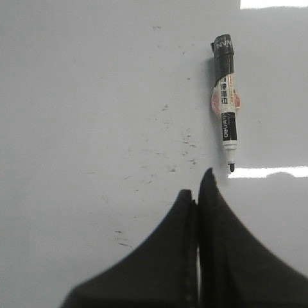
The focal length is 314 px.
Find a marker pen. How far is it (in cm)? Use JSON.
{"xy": [225, 99], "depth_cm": 31.1}
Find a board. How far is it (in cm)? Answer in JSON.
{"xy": [72, 96], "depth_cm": 34.1}
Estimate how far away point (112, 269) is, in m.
0.068
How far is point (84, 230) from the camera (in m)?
0.317
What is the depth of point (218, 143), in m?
0.330
